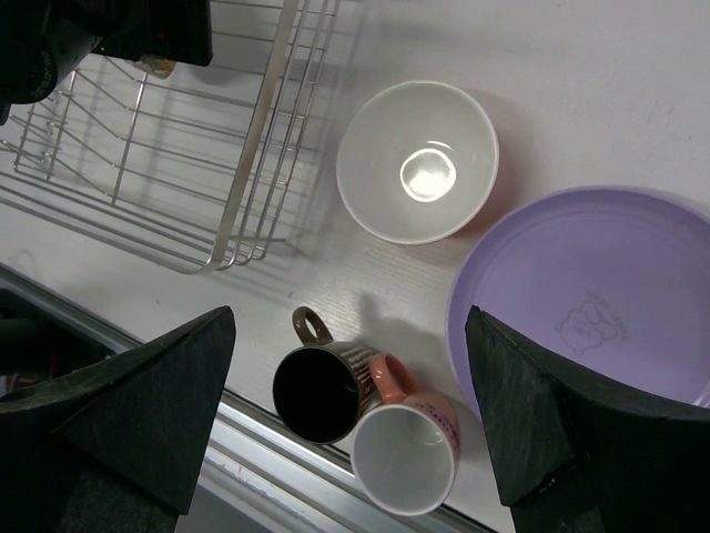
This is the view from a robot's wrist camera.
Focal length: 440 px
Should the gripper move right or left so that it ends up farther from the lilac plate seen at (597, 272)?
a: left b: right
a
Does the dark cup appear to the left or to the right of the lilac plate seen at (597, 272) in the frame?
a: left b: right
a
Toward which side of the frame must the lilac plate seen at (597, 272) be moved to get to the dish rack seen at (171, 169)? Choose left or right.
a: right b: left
b
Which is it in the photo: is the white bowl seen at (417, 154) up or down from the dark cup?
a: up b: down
a
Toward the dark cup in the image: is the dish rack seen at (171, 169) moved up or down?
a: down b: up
a
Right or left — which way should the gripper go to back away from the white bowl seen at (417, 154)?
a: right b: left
b
